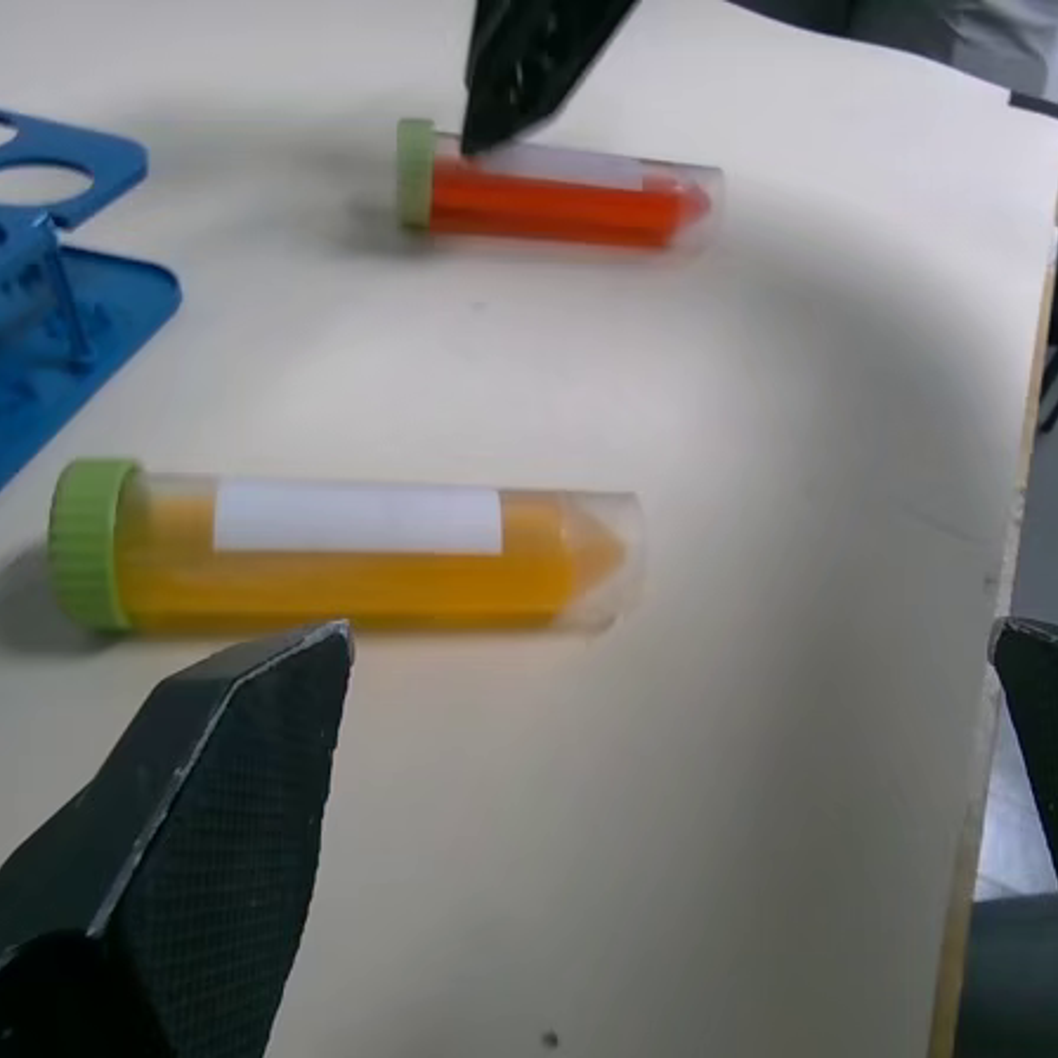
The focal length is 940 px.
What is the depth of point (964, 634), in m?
0.229
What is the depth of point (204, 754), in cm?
6.7
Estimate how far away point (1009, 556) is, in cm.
25.4
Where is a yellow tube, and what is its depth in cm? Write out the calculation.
Position in the image: (190, 553)
Edges: (49, 541), (639, 579)
Size in pixels = sqrt((639 - 49)^2 + (579 - 541)^2) = 591 px
Real size ≈ 12.5 cm
Depth = focal length * real size / size in pixels = 940 * 12.5 / 591 = 19.9 cm
